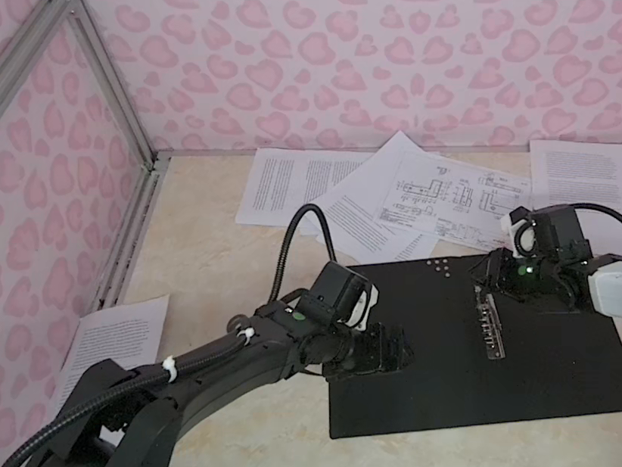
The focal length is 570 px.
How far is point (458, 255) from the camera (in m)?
1.060
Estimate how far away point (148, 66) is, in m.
1.099
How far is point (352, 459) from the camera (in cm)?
83.8
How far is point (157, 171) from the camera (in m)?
1.238
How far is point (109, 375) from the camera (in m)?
0.466
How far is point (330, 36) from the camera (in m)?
1.062
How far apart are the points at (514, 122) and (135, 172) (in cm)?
84.0
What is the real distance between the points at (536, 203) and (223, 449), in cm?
71.7
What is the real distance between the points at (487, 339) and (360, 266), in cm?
26.5
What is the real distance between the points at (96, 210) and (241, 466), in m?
0.574
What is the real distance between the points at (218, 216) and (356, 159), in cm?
30.7
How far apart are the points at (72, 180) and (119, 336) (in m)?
0.291
